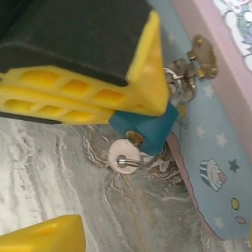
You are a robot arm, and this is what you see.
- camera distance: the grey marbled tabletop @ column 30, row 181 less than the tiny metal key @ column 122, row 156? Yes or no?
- No
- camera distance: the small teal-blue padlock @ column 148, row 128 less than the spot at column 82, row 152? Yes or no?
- Yes
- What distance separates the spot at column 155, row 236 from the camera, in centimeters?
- 18.5 cm
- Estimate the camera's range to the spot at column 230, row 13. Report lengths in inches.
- 5.5 in
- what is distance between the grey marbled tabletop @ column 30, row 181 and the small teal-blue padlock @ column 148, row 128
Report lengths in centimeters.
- 9.4 cm
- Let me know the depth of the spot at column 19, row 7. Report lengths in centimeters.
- 8.8 cm
